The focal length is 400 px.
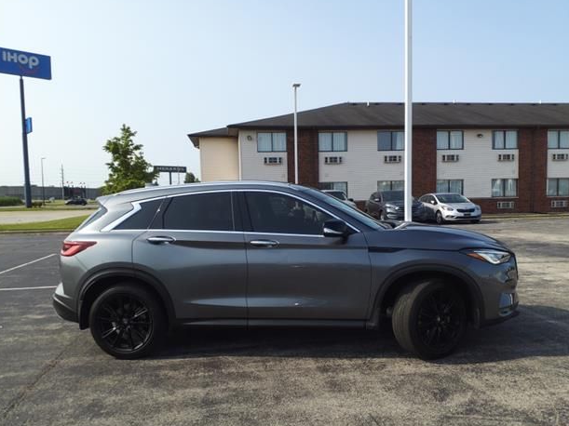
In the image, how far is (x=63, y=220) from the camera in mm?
24474

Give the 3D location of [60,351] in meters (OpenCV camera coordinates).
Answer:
(-2.44, 1.51, 4.36)

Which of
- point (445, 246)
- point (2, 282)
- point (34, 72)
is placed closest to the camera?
point (445, 246)

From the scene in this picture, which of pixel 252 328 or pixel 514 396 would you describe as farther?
pixel 252 328

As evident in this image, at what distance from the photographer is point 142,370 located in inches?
148

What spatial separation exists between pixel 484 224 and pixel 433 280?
55.3 ft

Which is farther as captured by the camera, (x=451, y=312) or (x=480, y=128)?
(x=480, y=128)

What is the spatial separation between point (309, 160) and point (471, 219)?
38.7 ft

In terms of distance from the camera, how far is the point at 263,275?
3.76 metres

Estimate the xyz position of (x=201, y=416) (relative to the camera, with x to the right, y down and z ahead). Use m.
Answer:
(-0.61, 1.51, 2.95)

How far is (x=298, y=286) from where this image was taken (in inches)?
148

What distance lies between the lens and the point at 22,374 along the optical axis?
383 cm

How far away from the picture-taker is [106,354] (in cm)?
420

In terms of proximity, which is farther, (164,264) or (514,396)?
(164,264)

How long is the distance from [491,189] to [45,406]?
3076 centimetres

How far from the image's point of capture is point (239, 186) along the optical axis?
13.4 feet

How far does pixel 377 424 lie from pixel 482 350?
1764 mm

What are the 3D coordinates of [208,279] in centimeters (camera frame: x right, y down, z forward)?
(-73, 64, 382)

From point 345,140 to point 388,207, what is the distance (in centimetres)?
975

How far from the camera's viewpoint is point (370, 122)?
28.1 m

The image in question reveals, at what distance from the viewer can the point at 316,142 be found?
91.2ft

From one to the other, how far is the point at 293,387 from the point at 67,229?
65.6 ft

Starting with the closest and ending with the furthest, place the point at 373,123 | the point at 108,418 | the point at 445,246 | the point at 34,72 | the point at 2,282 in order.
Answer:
the point at 108,418
the point at 445,246
the point at 2,282
the point at 373,123
the point at 34,72
